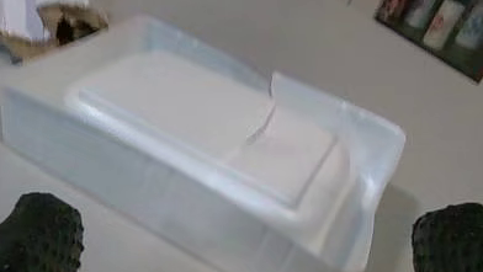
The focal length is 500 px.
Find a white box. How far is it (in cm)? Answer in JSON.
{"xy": [297, 249], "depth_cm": 16.7}
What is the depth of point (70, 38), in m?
0.263
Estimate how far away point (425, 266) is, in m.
0.095
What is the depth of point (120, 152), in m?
0.185
